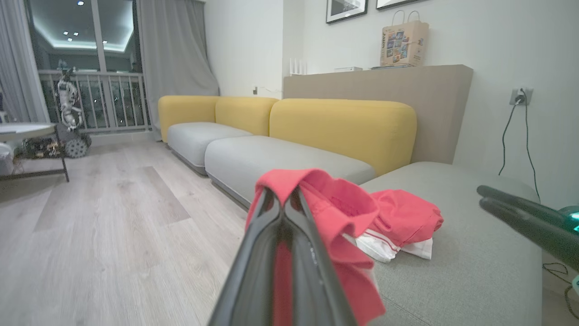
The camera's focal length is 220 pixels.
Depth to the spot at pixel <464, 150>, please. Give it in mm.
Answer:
1334 millimeters
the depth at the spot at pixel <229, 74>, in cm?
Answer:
306.7 centimeters
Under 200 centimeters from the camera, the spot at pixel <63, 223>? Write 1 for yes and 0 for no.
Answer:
1
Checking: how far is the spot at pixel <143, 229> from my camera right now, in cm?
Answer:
113.1 centimeters
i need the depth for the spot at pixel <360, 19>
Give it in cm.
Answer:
180.5 centimeters
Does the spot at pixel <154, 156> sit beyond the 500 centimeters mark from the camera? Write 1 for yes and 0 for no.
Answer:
0
